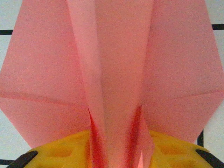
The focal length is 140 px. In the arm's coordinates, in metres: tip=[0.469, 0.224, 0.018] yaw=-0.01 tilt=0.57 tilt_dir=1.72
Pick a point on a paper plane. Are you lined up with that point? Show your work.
Paper plane: at (112, 66)
Going straight down, the gripper lands at: (114, 136)
Offset right in the image ≈ 0.002 m
Offset up in the image ≈ 0.044 m
Image right, in the arm's axes = (cos(yaw), sin(yaw)) = (cos(-0.01), sin(-0.01)) = (1.000, -0.010)
Image up, in the arm's axes = (-sin(yaw), cos(yaw)) = (0.010, 1.000)
Move = offset right × image right + offset up × image up = 0.002 × (1.000, -0.010) + 0.044 × (0.010, 1.000) = (0.002, 0.044) m
New position = tip + move = (0.469, 0.224) + (0.002, 0.044) = (0.471, 0.268) m
Length of the move = √(0.002² + 0.044²) = 0.044 m
Lined up (within 0.02 m)? 0.044 ≥ 0.02, so no
